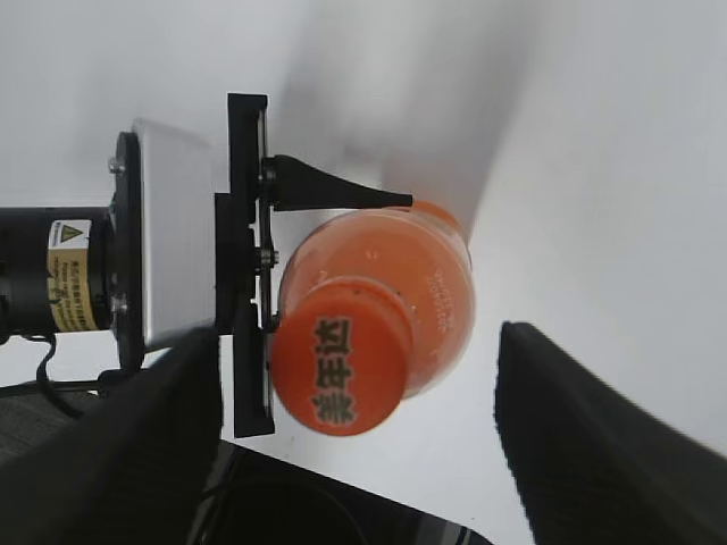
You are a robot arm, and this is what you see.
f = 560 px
Question: Pixel <692, 118> is how far from the camera in m? Leave out the unit.
Answer: 0.31

Question: Roughly how much farther back than pixel <635, 438> is the cap at <340, 372> in m? Leave out the unit.
Answer: 0.04

Question: What's the depth to pixel <418, 307> in m? Leave out the unit.
Answer: 0.14

Question: How far off is pixel <282, 142> from whoever took this picture in m? Leave out the unit.
Answer: 0.36

Question: Pixel <181, 410> is how far from the camera in m? Leave out the unit.
Answer: 0.10

